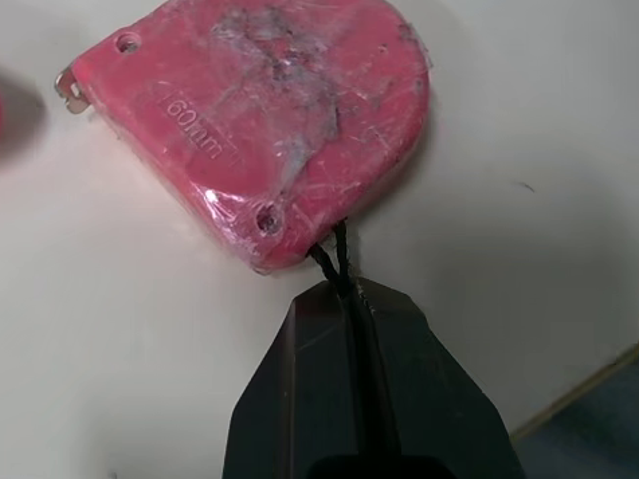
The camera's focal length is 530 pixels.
the spot at pixel (159,58) observed depth ... 9.9 cm
greater camera distance (the spot at pixel (102,189), the spot at pixel (235,440)) ... the spot at pixel (102,189)
the spot at pixel (453,420) distance to camera ... 6.2 cm
depth to the spot at pixel (278,16) ... 10.2 cm
true distance the spot at pixel (203,298) to the spot at pixel (278,16) ... 5.5 cm
